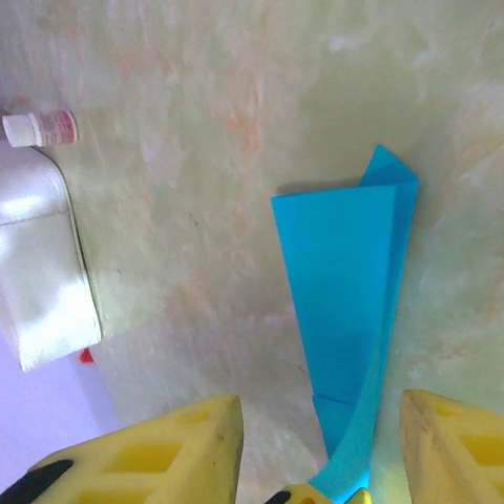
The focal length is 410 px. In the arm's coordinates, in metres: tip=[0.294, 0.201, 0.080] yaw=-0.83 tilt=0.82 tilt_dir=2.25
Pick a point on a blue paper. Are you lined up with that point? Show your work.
Blue paper: at (344, 236)
Going straight down, the gripper lands at: (472, 303)
Offset right in the picture ~ -0.054 m
Offset up in the picture ~ 0.012 m
Picture right, in the arm's axes = (cos(yaw), sin(yaw)) = (cos(-0.83), sin(-0.83)) = (0.675, -0.738)
Picture up, in the arm's axes = (-sin(yaw), cos(yaw)) = (0.738, 0.675)
Move = offset right * picture right + offset up * picture up = -0.054 * (0.675, -0.738) + 0.012 * (0.738, 0.675) = (-0.028, 0.048) m
Goal = tip + move = (0.294, 0.201) + (-0.028, 0.048) = (0.266, 0.249) m
Length of the move = sqrt((-0.028)**2 + 0.048**2) = 0.056 m
Lined up (within 0.02 m)? 0.056 >= 0.02, so no
